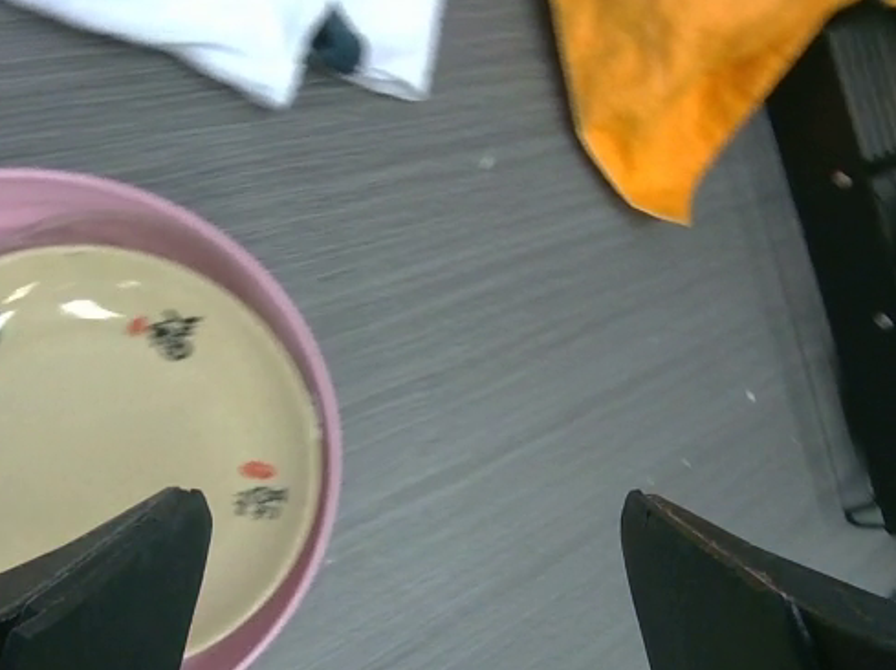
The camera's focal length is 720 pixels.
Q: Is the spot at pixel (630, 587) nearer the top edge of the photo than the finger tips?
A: no
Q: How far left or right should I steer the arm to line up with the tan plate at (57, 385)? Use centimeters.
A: 13.0 cm to the left
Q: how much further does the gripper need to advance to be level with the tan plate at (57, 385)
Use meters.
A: 0.094 m
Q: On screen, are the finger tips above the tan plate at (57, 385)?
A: no
